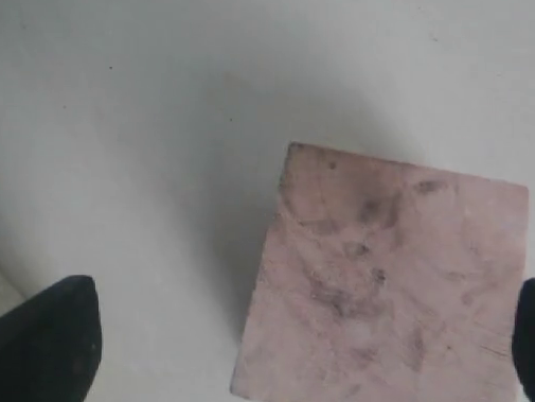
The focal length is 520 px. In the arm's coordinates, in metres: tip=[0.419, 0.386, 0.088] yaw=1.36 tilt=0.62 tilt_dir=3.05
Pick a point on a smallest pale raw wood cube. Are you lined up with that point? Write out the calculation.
Smallest pale raw wood cube: pixel (379, 327)
Going straight down, the gripper lands at: (310, 308)
Offset right in the image: about 0.019 m
Offset up in the image: about -0.005 m
Image right, in the arm's axes = (cos(yaw), sin(yaw)) = (cos(1.36), sin(1.36)) = (0.209, 0.978)
Image up, in the arm's axes = (-sin(yaw), cos(yaw)) = (-0.978, 0.209)
Move = offset right * image right + offset up * image up = 0.019 * (0.209, 0.978) + (-0.005) * (-0.978, 0.209) = (0.009, 0.018) m
New position = tip + move = (0.419, 0.386) + (0.009, 0.018) = (0.428, 0.404) m
Length of the move = sqrt(0.009^2 + 0.018^2) = 0.02012 m
Lined up (within 0.02 m)? 0.02012 >= 0.02, so no
